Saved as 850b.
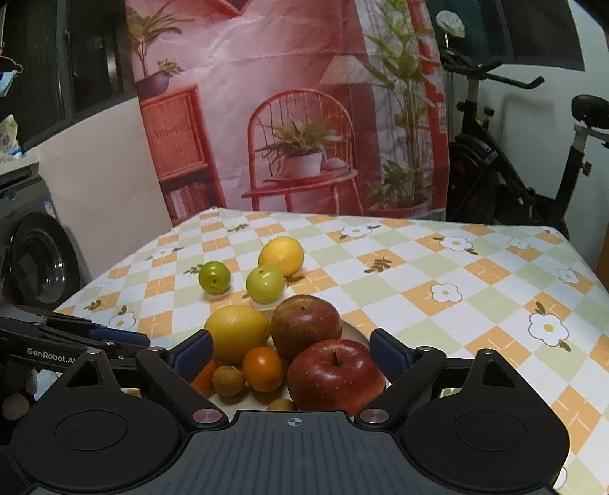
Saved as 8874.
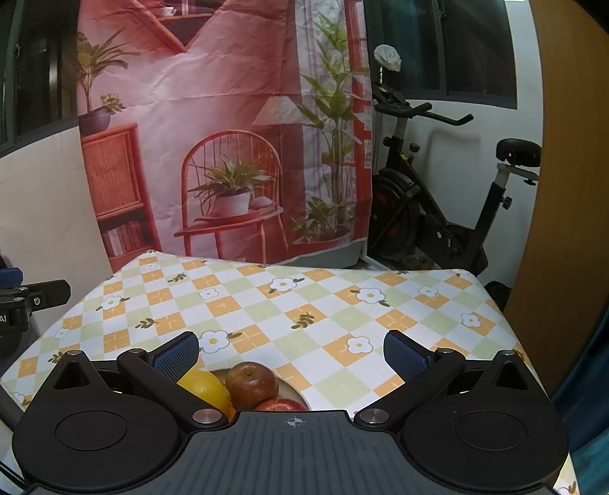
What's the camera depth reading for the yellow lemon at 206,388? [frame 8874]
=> 0.29 m
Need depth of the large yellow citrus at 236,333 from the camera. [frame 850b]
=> 0.24 m
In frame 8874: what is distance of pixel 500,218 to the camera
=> 1.09 m
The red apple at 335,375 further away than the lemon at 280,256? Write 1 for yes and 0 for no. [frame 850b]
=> 0
